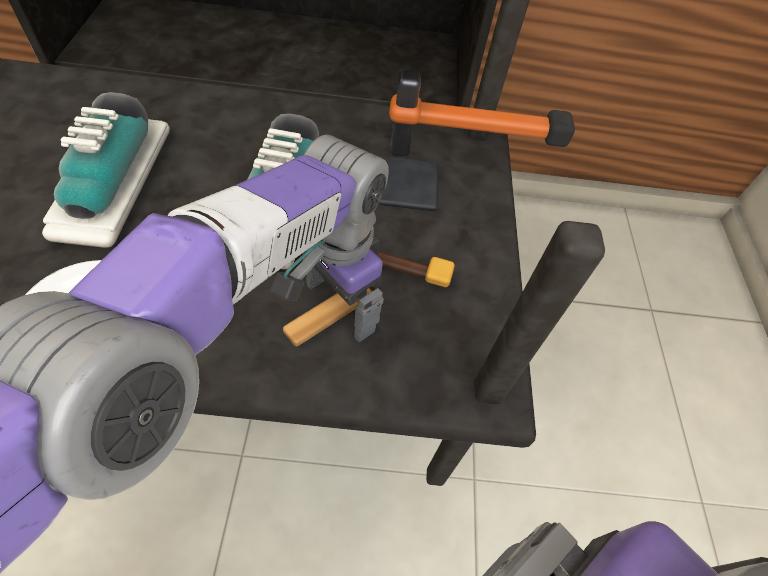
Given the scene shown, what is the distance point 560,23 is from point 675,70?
394 millimetres

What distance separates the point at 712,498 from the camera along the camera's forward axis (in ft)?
4.44

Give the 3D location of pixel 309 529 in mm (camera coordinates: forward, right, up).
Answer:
(1231, -178, -576)

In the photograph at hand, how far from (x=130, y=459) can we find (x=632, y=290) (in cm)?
175.0

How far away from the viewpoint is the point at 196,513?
1.23 m

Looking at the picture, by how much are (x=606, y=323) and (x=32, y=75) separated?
159.7 cm

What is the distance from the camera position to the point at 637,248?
1.84 meters

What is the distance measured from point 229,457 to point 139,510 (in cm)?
22.8

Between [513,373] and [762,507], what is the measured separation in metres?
1.25

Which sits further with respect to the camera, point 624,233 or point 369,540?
point 624,233

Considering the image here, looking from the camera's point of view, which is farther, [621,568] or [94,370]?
[94,370]

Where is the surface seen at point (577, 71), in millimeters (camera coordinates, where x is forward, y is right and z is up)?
(1564, 586, 656)

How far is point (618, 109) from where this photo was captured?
1.66 meters

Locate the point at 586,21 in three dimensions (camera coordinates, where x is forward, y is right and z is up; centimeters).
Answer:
(144.1, 56.5, 74.4)

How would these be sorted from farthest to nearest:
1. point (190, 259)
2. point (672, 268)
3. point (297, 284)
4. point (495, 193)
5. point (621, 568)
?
point (672, 268)
point (495, 193)
point (297, 284)
point (190, 259)
point (621, 568)

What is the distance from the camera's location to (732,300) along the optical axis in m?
1.74

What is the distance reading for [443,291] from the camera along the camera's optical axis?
2.391 feet

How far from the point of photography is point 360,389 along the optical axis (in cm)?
63.4

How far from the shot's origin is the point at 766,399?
5.041 feet

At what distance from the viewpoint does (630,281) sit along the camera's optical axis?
175.1cm

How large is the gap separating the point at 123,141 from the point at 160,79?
27.1 cm

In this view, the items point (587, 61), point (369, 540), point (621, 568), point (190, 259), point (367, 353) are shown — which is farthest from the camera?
point (587, 61)

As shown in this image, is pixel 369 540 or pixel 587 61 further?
pixel 587 61
